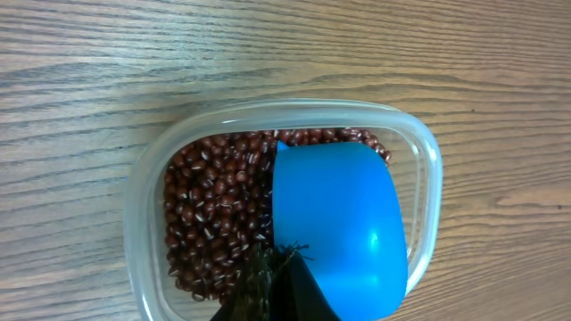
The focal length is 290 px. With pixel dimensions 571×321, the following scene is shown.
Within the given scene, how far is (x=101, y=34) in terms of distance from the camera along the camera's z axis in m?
0.156

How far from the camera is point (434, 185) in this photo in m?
0.159

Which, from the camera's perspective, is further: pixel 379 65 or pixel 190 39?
pixel 379 65

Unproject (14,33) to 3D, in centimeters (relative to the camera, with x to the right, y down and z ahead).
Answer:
(-13.4, -6.3, 14.4)

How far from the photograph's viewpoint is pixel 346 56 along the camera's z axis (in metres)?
0.207

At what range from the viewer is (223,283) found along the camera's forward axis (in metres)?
0.147

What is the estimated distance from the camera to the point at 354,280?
0.331 ft

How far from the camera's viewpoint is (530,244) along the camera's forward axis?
32.6 centimetres

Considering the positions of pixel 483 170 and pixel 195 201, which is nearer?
pixel 195 201

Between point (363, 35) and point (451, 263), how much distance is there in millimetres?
236

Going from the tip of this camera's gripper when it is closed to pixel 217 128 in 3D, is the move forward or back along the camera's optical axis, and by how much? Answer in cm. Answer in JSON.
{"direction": "forward", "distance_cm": 2.5}

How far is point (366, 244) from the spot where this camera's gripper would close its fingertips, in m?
0.031

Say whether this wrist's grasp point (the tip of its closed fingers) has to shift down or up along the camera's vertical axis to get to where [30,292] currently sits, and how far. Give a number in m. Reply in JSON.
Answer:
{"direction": "down", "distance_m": 0.043}

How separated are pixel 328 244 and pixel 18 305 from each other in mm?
188

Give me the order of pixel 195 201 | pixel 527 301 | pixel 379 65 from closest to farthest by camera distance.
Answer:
pixel 195 201 < pixel 379 65 < pixel 527 301

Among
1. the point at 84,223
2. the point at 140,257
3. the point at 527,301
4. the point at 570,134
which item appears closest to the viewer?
the point at 140,257

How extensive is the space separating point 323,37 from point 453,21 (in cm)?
12.0

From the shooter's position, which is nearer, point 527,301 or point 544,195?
point 544,195

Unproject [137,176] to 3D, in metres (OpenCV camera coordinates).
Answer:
(-0.056, 0.007, 0.110)

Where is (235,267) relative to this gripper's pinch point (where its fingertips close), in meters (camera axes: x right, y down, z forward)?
(-0.024, 0.021, 0.053)

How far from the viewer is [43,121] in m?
0.154

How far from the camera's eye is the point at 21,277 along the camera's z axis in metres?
0.163

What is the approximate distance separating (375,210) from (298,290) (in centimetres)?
5.2

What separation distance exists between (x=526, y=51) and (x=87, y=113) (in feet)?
1.188

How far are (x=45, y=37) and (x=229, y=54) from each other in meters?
0.095

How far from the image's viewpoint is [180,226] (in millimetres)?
143

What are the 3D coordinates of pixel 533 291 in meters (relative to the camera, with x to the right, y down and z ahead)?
(0.300, 0.158, 0.344)
